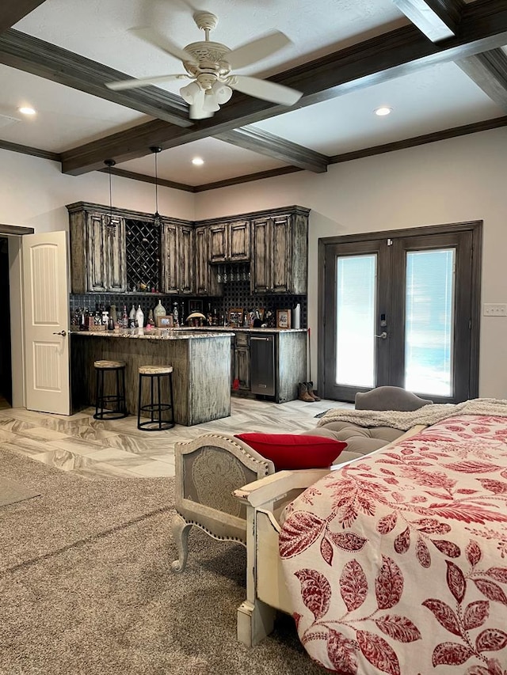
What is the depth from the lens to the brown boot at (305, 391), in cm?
694.5
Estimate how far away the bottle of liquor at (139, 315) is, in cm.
752.7
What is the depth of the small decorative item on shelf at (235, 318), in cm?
800.0
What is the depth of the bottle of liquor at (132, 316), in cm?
752.0
